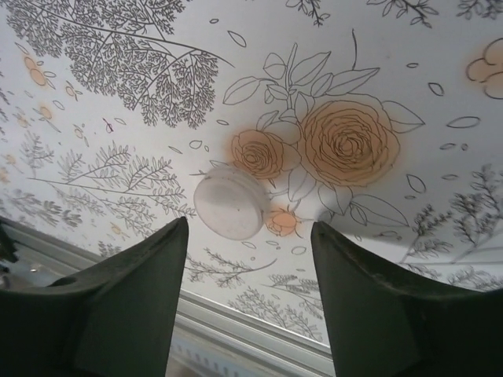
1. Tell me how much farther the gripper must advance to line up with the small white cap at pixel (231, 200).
Approx. 11 mm.
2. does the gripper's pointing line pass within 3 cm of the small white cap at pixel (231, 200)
Yes
